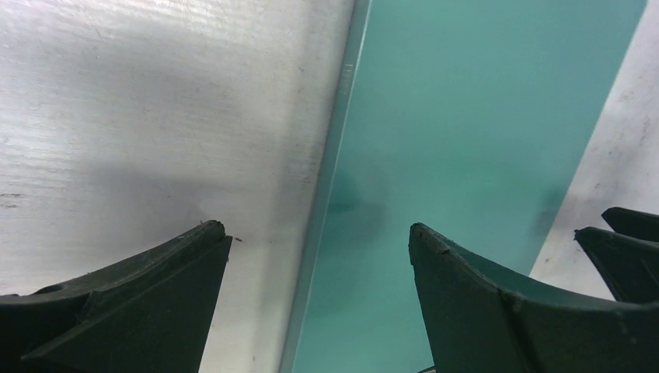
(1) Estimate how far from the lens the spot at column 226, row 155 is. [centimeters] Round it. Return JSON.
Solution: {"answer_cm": 15}
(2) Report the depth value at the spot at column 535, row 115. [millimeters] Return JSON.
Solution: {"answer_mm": 228}
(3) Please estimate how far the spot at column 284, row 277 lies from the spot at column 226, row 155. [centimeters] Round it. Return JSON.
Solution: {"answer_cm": 8}
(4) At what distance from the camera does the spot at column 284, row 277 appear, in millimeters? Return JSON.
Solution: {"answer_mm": 185}
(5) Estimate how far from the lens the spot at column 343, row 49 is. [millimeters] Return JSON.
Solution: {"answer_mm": 152}
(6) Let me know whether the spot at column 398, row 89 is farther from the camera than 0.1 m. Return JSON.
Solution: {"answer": true}
